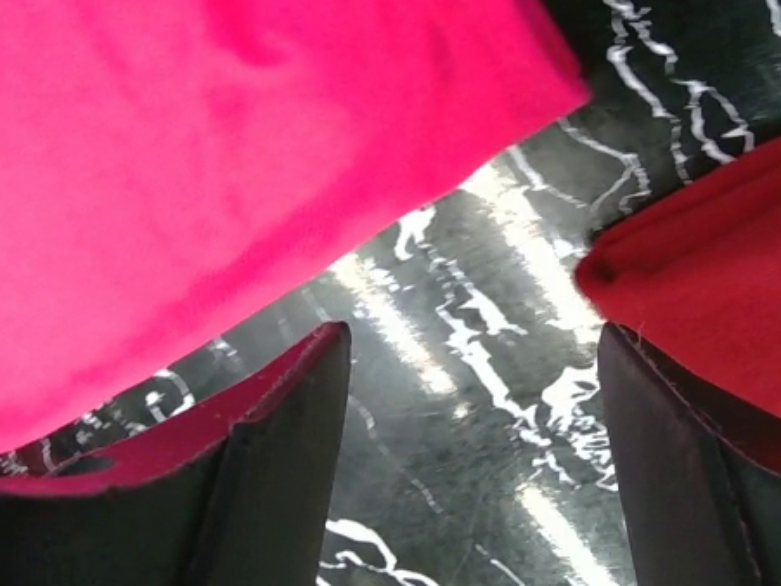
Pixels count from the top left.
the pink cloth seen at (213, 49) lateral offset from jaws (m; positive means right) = -0.077
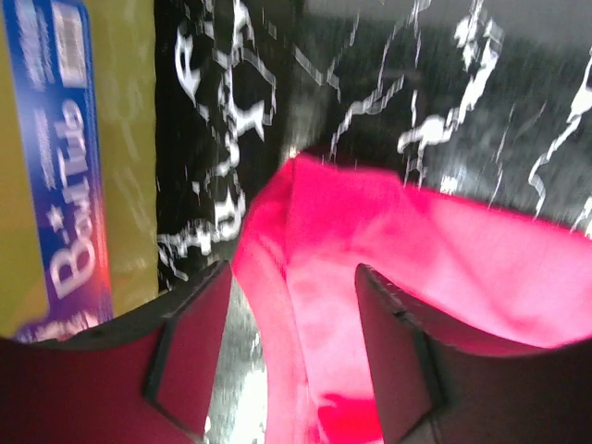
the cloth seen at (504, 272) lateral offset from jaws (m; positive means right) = +0.095
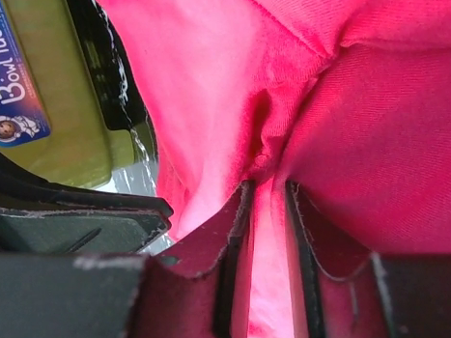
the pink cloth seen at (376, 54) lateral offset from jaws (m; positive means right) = +0.028
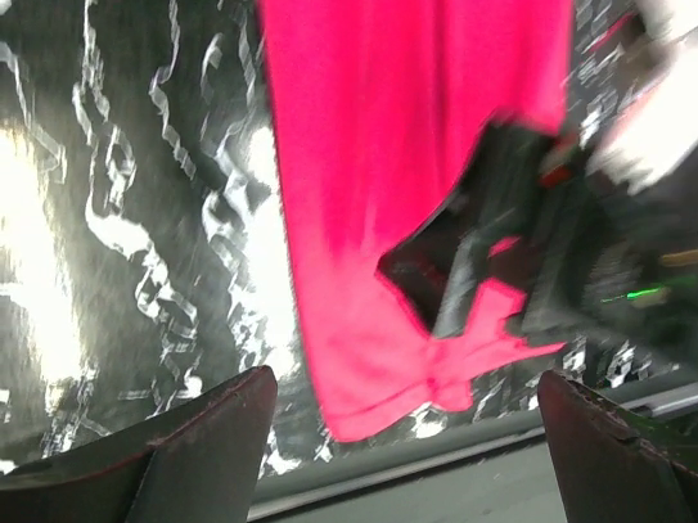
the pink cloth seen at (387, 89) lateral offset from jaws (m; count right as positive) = -0.015
